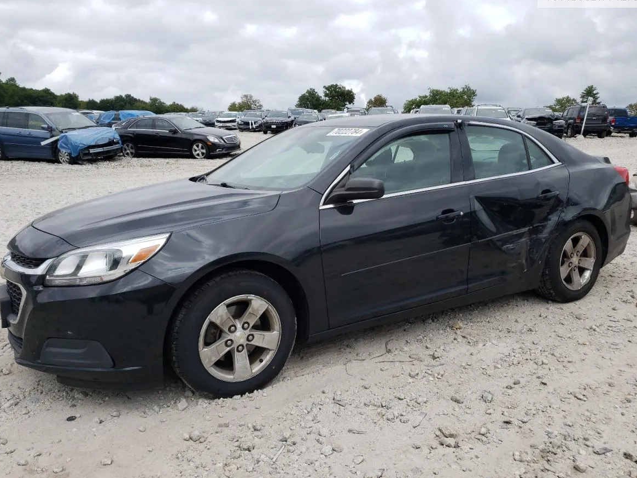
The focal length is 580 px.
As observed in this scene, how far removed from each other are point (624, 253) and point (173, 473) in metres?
5.53

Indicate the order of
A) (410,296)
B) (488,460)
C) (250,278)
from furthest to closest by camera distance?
1. (410,296)
2. (250,278)
3. (488,460)

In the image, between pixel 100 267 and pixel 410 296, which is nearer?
pixel 100 267

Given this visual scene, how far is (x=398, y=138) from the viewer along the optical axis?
3.89 m

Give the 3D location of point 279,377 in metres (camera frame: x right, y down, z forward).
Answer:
(-0.24, 0.84, 3.54)

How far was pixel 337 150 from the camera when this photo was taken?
12.4 feet

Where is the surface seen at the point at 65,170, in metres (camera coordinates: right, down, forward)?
(-6.84, -1.86, 15.73)

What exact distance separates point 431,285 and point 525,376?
0.80m

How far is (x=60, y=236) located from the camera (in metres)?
3.16

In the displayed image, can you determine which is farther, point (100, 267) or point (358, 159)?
point (358, 159)

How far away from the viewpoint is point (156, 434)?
9.78 ft

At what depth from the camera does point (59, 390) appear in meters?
3.43

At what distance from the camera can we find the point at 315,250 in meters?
3.35

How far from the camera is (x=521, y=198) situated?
422cm

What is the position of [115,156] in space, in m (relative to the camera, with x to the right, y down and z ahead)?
(-6.48, -2.63, 18.53)

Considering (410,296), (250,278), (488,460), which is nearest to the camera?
(488,460)

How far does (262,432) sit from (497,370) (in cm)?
154

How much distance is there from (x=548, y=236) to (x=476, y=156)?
86 cm

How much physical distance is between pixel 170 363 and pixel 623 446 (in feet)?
7.58

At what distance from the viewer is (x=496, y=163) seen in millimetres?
4260

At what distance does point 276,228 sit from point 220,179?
1.17 metres

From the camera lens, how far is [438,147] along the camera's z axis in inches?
159
